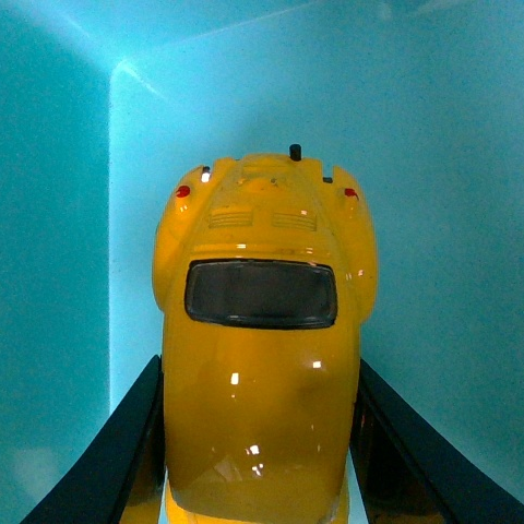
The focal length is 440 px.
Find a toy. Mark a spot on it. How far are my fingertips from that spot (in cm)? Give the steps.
Where the fingertips would meet: pixel (246, 360), depth ≈ 10.2 cm
Toy: pixel (265, 270), depth ≈ 7.5 cm
Ahead = object depth - fingertip depth = 7.5 - 10.2 = -2.7 cm
Right of the fingertips ≈ 0.1 cm
Down from the fingertips ≈ -2.1 cm
Distance = sqrt(ahead^2 + right^2 + down^2) = sqrt((-2.7)^2 + 0.1^2 + (-2.1)^2) = 3.4 cm
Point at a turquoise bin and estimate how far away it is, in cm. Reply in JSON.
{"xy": [88, 90], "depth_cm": 15.9}
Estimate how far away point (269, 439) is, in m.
0.073
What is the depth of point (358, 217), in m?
0.087
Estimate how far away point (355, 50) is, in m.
0.144
